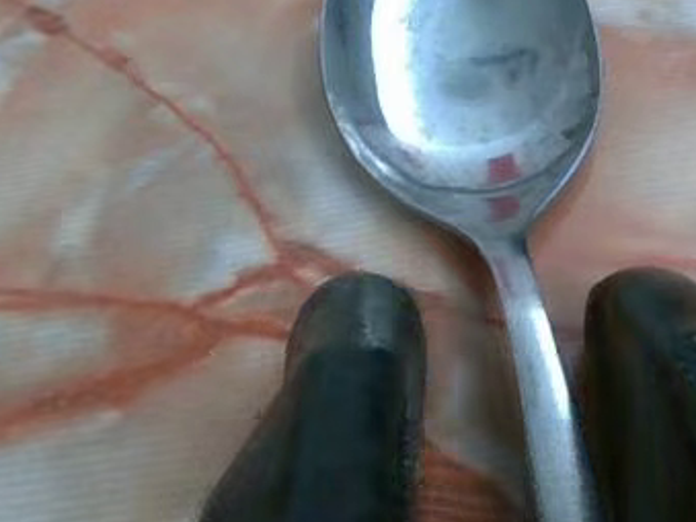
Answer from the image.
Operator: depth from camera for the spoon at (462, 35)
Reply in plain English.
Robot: Its depth is about 13.3 centimeters.
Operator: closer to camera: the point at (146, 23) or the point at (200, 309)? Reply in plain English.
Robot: The point at (200, 309) is closest.
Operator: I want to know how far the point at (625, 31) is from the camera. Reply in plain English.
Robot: Roughly 13.3 centimeters from the viewpoint.
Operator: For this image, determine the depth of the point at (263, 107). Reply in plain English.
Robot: Roughly 13.8 centimeters from the viewpoint.
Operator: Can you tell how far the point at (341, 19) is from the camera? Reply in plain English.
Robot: Maybe 14.0 centimeters.
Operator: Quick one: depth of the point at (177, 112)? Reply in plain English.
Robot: About 14.2 centimeters.
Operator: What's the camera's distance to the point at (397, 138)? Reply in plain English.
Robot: The depth is 13.0 centimeters.
